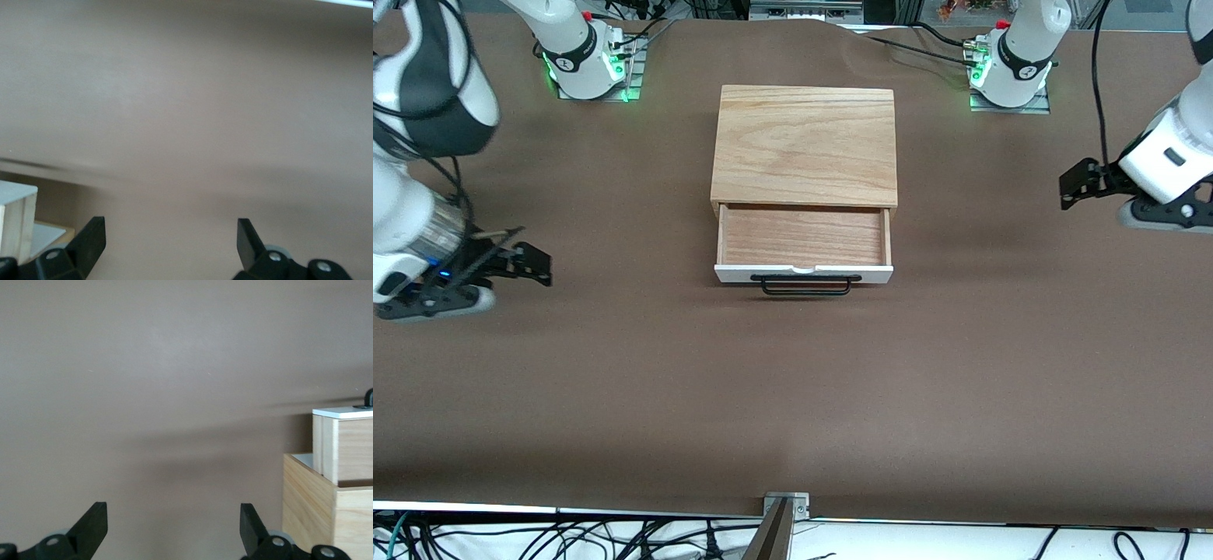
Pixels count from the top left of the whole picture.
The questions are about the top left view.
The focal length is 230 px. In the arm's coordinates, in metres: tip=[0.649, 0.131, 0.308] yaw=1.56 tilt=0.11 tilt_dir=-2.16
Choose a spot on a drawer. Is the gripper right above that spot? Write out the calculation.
Drawer: pixel (17, 218)
Going straight down, the gripper lands at: (194, 160)
Offset right in the picture: about -0.269 m
Offset up in the picture: about -0.068 m
Picture right, in the arm's axes = (cos(yaw), sin(yaw)) = (cos(1.56), sin(1.56)) = (0.011, 1.000)
Picture up, in the arm's axes = (-sin(yaw), cos(yaw)) = (-1.000, 0.011)
Move = offset right * picture right + offset up * picture up = -0.269 * (0.011, 1.000) + (-0.068) * (-1.000, 0.011) = (0.065, -0.270) m
Goal = tip + move = (0.649, 0.131) + (0.065, -0.270) = (0.714, -0.139) m
Distance to move = sqrt(0.065^2 + (-0.270)^2) = 0.278 m
Lined up (within 0.02 m)? 0.278 >= 0.02, so no
